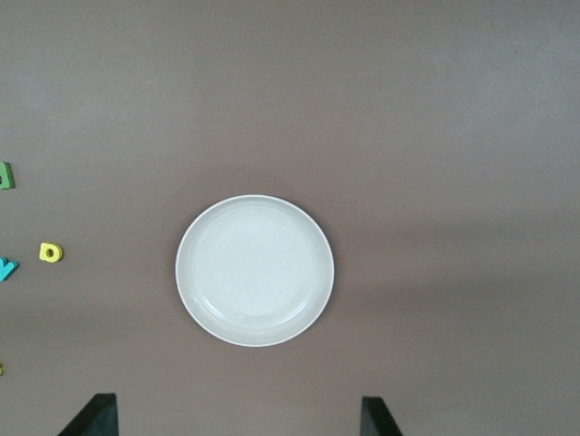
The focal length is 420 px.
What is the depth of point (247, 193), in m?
0.520
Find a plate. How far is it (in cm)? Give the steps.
Pixel: (254, 266)
Edges: (176, 271), (333, 271)
Span in pixels = 333 − 176 = 157 px
Actual span ≈ 19.8 cm
Depth = focal length × actual span / span in pixels = 420 × 19.8 / 157 = 53.0 cm
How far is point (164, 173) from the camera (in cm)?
51.5
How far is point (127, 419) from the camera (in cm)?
60.4
